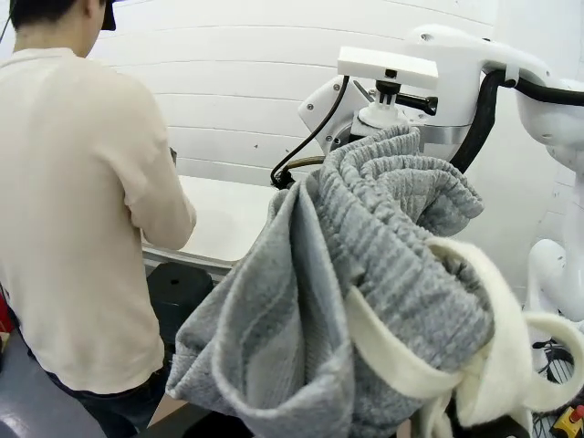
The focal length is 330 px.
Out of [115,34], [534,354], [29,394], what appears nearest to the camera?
[534,354]

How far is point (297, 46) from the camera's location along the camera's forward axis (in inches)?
58.20

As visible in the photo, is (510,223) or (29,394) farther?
(510,223)

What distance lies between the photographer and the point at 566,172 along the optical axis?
4.556 feet

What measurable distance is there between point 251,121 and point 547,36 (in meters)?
1.70

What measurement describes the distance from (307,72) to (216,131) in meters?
0.58

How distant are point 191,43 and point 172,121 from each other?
45.6cm

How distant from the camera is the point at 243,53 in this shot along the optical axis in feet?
5.01

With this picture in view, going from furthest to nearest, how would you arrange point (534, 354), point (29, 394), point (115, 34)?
point (115, 34) → point (29, 394) → point (534, 354)

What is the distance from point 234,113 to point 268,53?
14.33 inches

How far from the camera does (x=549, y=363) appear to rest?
0.71m

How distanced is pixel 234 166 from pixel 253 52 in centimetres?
62.5

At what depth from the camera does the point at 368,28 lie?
1.39 metres

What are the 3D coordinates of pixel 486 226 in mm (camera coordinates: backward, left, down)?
(-1619, -1095, 21)

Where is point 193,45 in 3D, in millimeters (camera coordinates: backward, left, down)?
(-1536, 515, -949)

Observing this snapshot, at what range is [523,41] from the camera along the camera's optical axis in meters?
1.19

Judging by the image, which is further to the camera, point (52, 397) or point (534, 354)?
point (52, 397)

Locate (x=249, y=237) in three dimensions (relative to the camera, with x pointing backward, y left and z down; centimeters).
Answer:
(-103.7, 12.9, 4.7)

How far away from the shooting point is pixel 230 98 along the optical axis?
163.0 centimetres

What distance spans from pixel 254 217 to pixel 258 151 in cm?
67.4

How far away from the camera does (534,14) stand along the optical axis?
3.618ft

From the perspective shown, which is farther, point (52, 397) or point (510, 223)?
point (510, 223)

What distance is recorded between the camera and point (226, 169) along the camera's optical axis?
5.886 ft
